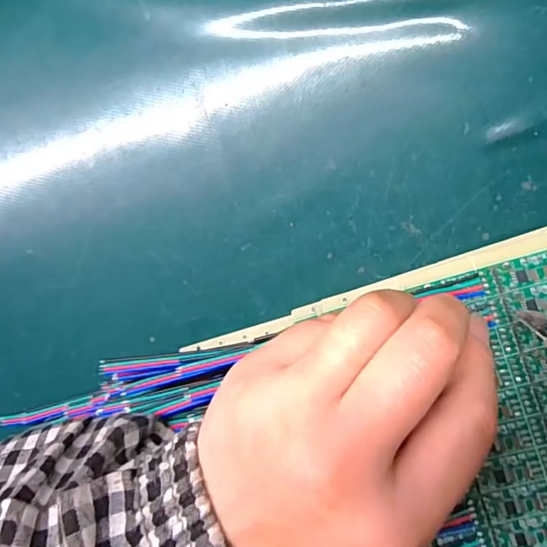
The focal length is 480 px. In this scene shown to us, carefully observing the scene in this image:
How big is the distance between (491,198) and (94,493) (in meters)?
0.202

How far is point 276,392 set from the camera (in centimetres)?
15.3

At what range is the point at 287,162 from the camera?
23.9cm

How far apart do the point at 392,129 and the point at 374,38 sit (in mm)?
48

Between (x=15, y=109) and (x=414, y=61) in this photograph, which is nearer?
(x=414, y=61)

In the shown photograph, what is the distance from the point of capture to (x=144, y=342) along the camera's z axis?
0.263 m

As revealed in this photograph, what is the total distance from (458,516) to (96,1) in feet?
0.974

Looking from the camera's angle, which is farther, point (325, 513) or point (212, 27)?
point (212, 27)

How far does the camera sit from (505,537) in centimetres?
20.8

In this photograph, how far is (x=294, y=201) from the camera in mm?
240

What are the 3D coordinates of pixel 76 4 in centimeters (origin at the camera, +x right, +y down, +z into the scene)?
(-10.8, -14.8, 24.6)

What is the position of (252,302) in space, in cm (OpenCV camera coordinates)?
(-1.0, 1.2, 25.0)

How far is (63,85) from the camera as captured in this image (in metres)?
0.253

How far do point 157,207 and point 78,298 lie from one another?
0.213ft

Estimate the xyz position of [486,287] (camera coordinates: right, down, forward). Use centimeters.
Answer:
(8.7, 0.4, 19.8)

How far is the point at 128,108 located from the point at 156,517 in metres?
0.186

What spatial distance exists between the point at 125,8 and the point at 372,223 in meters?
0.174

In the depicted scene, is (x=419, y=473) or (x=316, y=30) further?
(x=316, y=30)

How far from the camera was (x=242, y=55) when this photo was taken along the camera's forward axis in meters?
0.237

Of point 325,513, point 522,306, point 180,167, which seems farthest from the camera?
point 180,167

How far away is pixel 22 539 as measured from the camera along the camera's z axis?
0.178 metres

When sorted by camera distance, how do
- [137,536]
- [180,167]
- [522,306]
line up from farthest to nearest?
[180,167], [522,306], [137,536]

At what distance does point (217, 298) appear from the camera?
25.3 centimetres
